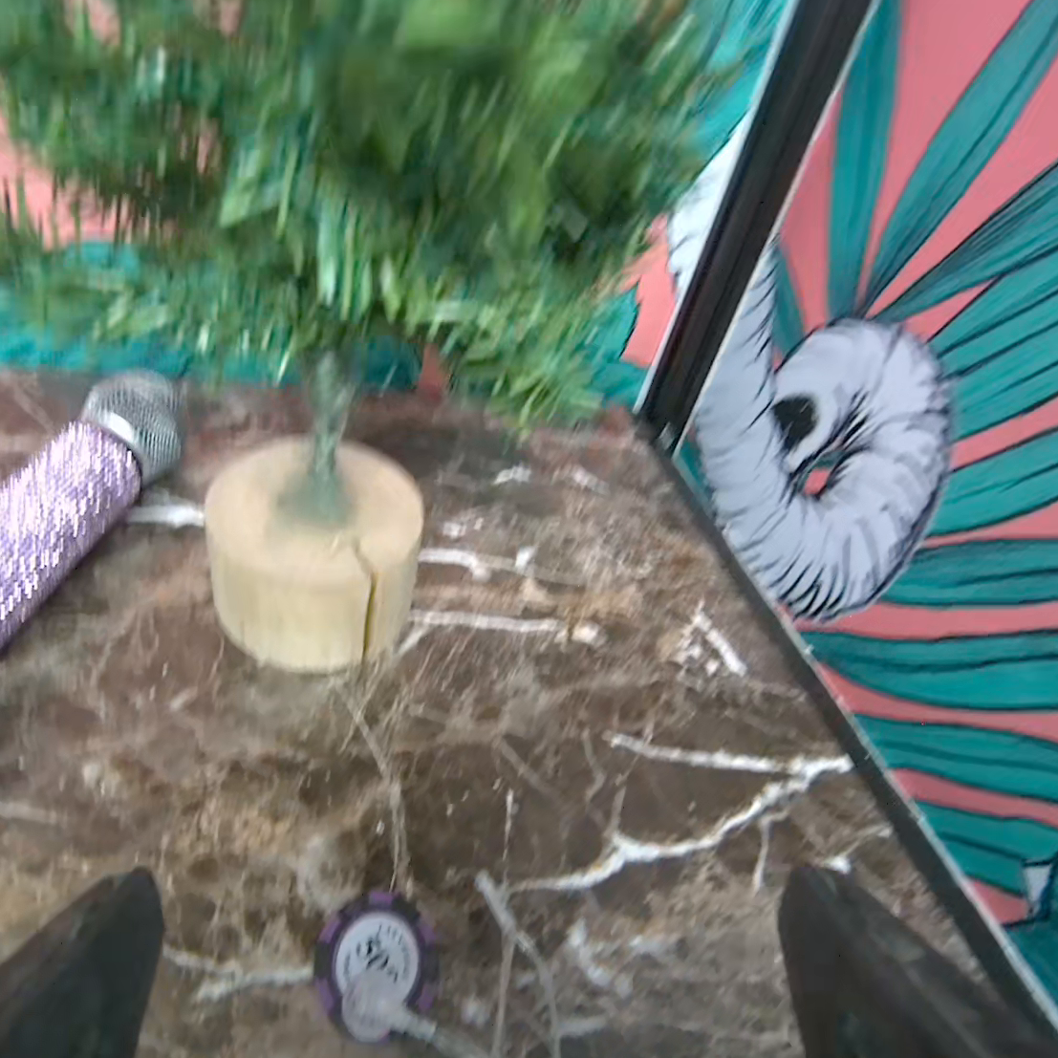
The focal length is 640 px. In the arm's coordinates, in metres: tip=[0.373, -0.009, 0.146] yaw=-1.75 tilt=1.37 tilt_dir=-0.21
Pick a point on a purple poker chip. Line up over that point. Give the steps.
Purple poker chip: at (375, 957)
Spot straight below the gripper: below the image
Error right in the image ≈ -0.008 m
Error up in the image ≈ 0.042 m
Image right, in the arm's axes = (cos(yaw), sin(yaw)) = (cos(-1.75), sin(-1.75)) = (-0.178, -0.984)
Image up, in the arm's axes = (-sin(yaw), cos(yaw)) = (0.984, -0.178)
Move = error right × image right + error up × image up = -0.008 × (-0.178, -0.984) + 0.042 × (0.984, -0.178) = (0.043, 0.000) m
Target = tip + move = (0.373, -0.009) + (0.043, 0.000) = (0.416, -0.009) m
Length of the move = √(0.043² + 0.000²) = 0.043 m
Lined up before moving (within 0.02 m)? 0.043 ≥ 0.02, so no
